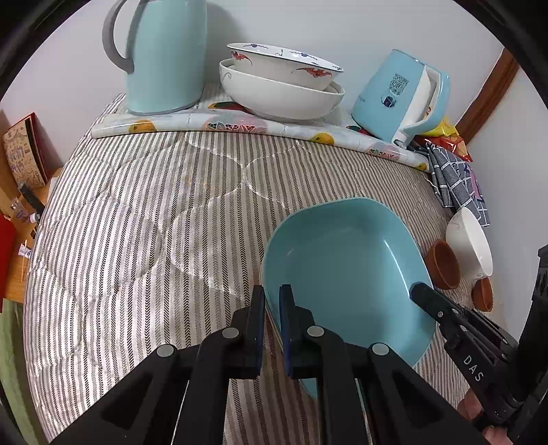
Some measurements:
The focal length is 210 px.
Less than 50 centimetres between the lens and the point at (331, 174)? yes
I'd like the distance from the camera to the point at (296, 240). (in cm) about 14.6 centimetres
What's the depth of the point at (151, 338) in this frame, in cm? about 12.5 centimetres
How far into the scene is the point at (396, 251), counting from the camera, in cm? about 15.3 centimetres
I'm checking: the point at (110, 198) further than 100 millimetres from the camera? yes
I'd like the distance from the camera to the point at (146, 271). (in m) about 0.148 metres
